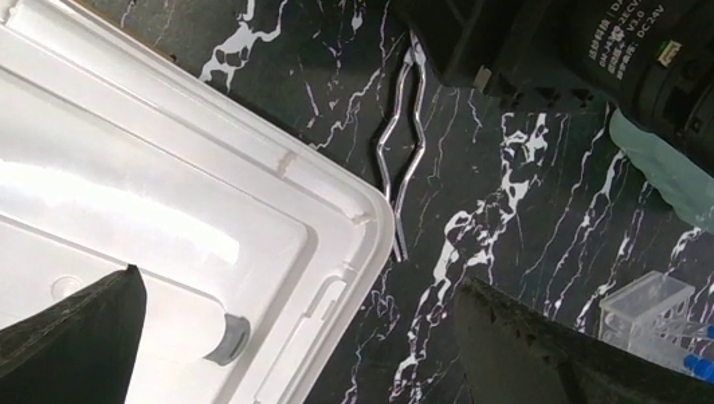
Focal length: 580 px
Question: What's the camera's distance to the white lid at pixel [14, 226]? (in cm)
Answer: 22.6

Question: the depth at the point at [537, 196]? (in cm)
Answer: 41.5

Question: In this picture, how far from the camera is the point at [612, 338]? (in cm)
Answer: 51.4

Question: depth of the point at [634, 293]
(in cm)
Answer: 51.2

Question: Camera-wise, the point at [254, 330] or the point at [75, 395], which is closer?
Answer: point at [75, 395]

